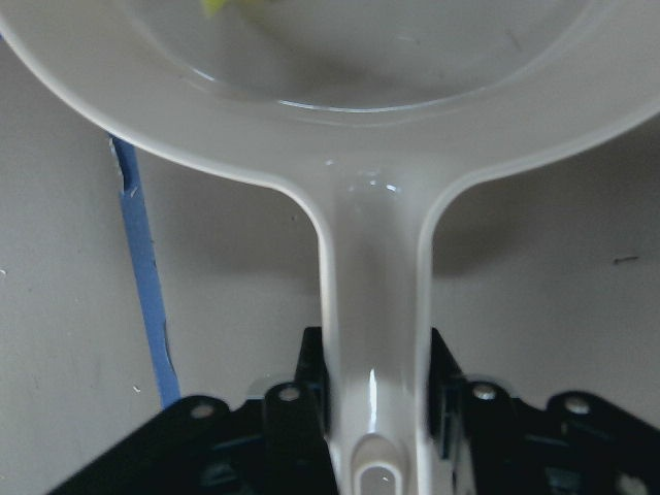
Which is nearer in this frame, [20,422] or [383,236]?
[383,236]

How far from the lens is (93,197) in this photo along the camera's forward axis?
196 mm

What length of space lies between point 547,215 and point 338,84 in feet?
0.317

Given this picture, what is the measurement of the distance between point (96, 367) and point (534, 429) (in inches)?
7.47

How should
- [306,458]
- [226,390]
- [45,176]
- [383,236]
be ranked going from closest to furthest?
[306,458]
[383,236]
[45,176]
[226,390]

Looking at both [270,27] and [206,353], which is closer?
[270,27]

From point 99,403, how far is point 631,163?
0.818 ft

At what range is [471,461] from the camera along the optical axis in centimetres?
8.7

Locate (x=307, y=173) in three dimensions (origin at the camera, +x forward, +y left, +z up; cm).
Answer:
(14.4, 0.9, 2.1)

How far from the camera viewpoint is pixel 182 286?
0.205m

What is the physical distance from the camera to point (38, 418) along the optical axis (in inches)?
8.89

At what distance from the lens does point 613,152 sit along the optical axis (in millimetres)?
184

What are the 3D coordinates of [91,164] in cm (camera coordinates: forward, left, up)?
(19.2, 9.8, 3.2)

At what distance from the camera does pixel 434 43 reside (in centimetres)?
17.2

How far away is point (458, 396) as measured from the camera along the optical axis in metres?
0.112

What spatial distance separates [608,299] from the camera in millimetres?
201

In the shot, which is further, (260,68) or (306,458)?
(260,68)

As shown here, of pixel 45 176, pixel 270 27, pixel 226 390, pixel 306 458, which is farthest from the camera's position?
pixel 226 390

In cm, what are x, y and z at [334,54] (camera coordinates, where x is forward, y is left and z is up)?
(17.4, 0.1, 6.9)

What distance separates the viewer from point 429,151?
0.148 m

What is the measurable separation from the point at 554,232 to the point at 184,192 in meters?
0.150

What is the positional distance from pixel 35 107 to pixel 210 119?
0.079 m

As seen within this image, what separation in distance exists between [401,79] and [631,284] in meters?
0.126
